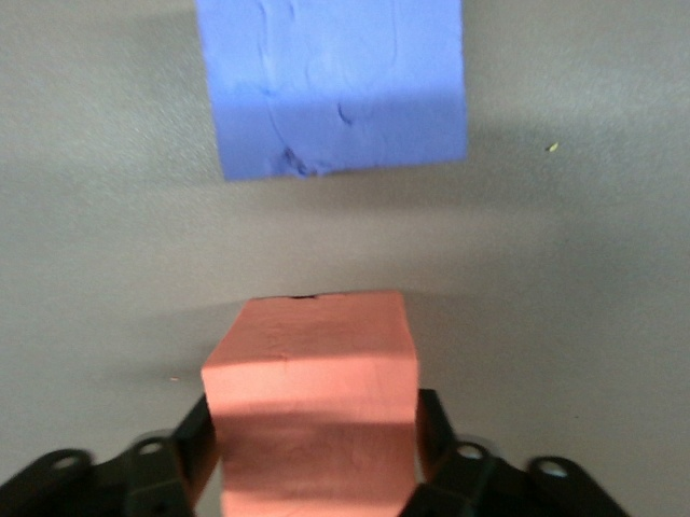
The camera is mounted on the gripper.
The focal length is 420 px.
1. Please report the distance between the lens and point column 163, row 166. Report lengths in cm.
Roughly 15.9 cm
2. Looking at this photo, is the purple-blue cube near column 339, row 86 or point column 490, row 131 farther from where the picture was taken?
Point column 490, row 131
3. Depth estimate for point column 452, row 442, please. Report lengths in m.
Roughly 0.118 m
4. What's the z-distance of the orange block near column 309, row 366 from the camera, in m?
Roughly 0.118 m
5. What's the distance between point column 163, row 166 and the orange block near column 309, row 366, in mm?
Roughly 98 mm
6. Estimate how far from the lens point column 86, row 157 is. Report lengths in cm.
Roughly 15.8 cm
